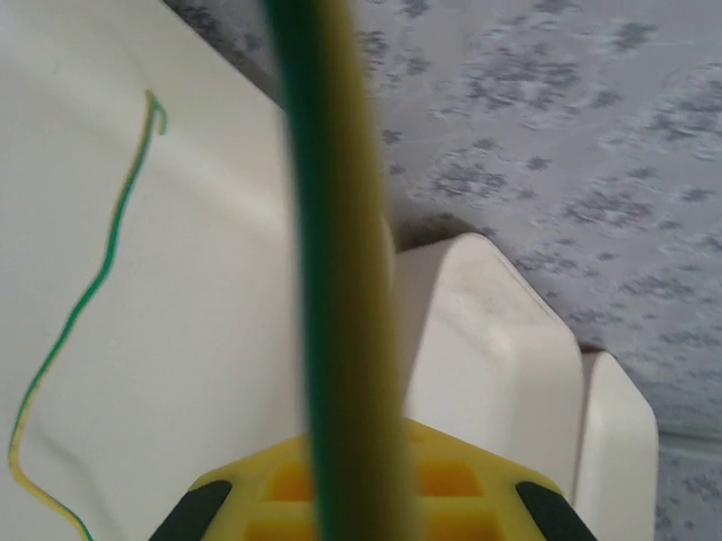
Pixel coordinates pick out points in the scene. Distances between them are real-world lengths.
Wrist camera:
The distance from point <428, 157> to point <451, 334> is 19.8 cm.
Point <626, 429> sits 61.8 cm from the camera.
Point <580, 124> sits 22.0 cm from the camera.
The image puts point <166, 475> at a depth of 22.8 cm.
